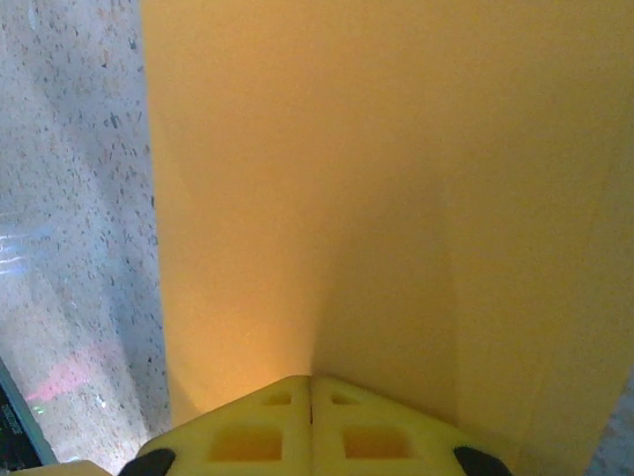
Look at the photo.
Q1. Is pixel (x=210, y=190) at less than 7.4 centimeters from the camera? Write 1 for yes and 0 for no.
A1. 0

Q2. Depth comparison between pixel (x=8, y=255) and pixel (x=355, y=38): which is farther? Tell me briefly.
A2. I'd go with pixel (x=8, y=255).

Q3. Between pixel (x=120, y=57) and pixel (x=232, y=246), how far is it? Tell me briefly.
A3. Roughly 7 centimeters in a straight line.

Q4. In this picture, how far from the camera is pixel (x=543, y=243)? Tell me briefly.
A4. Its depth is about 6 centimeters.

Q5. In three-dimensional space, how far apart are pixel (x=355, y=38) and pixel (x=618, y=348)? Tell me briefly.
A5. Best guess: 5 centimeters.

Q6. I'm wondering how far pixel (x=210, y=190) is from pixel (x=8, y=255). Tell me briefly.
A6. Approximately 25 centimeters.

Q7. How far is pixel (x=618, y=348) from where the picture was taken? Tell me briefly.
A7. Pixel (x=618, y=348) sits about 5 centimeters away.

